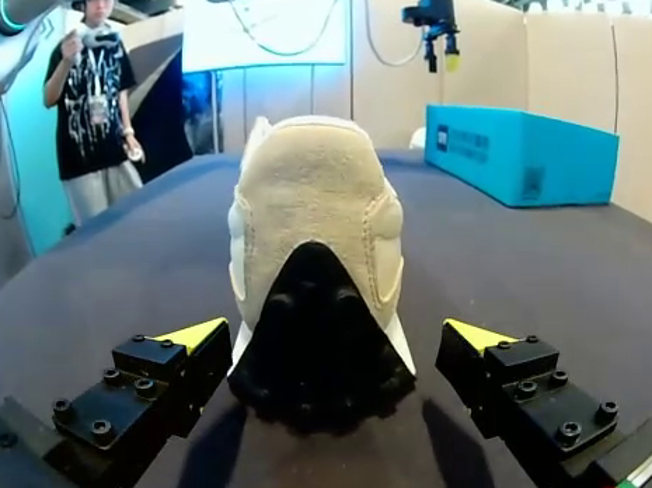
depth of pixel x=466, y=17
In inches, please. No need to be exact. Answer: 59 inches
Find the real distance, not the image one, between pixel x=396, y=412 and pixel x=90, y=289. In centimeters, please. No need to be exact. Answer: 26 centimeters
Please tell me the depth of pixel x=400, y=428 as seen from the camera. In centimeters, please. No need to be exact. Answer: 11 centimeters
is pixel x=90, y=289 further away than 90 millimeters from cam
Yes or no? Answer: yes
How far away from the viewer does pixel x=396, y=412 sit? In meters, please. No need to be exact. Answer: 0.12 meters
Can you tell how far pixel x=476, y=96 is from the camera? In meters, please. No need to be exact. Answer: 1.79 meters
